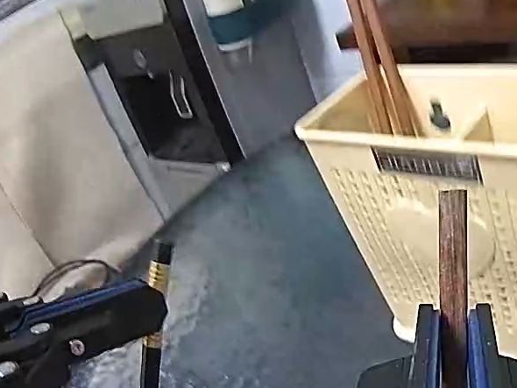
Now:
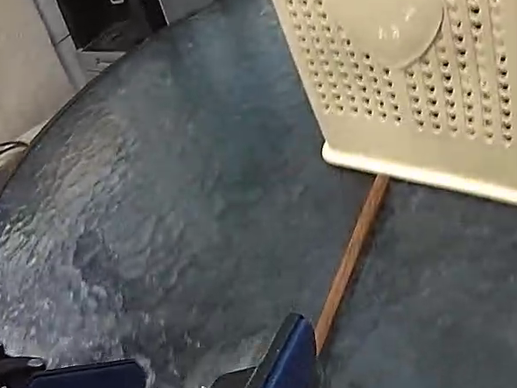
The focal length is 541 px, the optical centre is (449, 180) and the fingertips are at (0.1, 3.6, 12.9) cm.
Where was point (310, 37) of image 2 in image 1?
[377, 245]
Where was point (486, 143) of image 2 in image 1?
out of view
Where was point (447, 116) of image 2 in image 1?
[503, 317]
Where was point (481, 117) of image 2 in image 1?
out of view
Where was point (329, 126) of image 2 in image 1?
[399, 309]
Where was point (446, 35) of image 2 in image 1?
[499, 260]
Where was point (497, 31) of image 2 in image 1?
out of view
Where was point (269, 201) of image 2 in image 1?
[345, 339]
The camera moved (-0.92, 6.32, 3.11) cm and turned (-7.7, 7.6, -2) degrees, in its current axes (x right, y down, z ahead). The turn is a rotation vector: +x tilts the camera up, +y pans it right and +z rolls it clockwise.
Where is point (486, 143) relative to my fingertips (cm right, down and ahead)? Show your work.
In image 1: out of view, so can't triangulate
Estimated depth ≈ 25.0 cm
Right of the camera = (x − centre x) × depth / focal length = (486 − 449) × 25.0 / 541 = 1.7 cm
Down from the camera = (y − centre y) × depth / focal length = (143 − 180) × 25.0 / 541 = -1.7 cm
From the fingertips = (right, down, depth) − fingertips = (1.7, -1.7, 25.0) − (0.1, 3.6, 12.9) = (1.6, -5.3, 12.1) cm
Is that point where the fingertips would close? no
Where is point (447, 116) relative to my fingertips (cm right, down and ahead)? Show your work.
In image 1: (503, 317)
Lens distortion: small
Without the rotation = (503, 317) rotated by (7.7, -7.6, 2) degrees = (427, 242)
Parallax in y = 242 − 116 = 126 px
Pixels from centre = 242 − 180 = 62 px
Depth = (focal length × move down − pixels from centre × move ahead) / parallax = (541 × 6.32 − 62 × 3.11) / 126 = (3419.12 − 192.82) / 126 = 3226.3 / 126 = 25.6 cm
Right of the camera = (x − centre x) × depth / focal length = (447 − 449) × 25.6 / 541 = -0.1 cm
Down from the camera = (y − centre y) × depth / focal length = (116 − 180) × 25.6 / 541 = -3.0 cm
From the fingertips = (right, down, depth) − fingertips = (-0.1, -3.0, 25.6) − (0.1, 3.6, 12.9) = (-0.2, -6.6, 12.7) cm
Is that point where the fingertips would close? no
